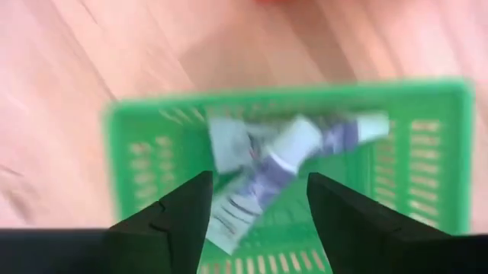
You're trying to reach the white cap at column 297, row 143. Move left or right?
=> right
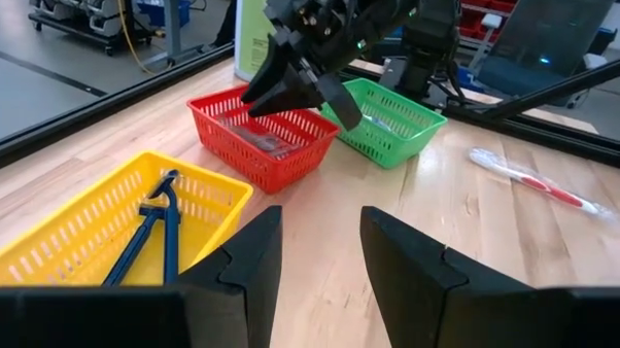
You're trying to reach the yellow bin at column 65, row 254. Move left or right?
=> left
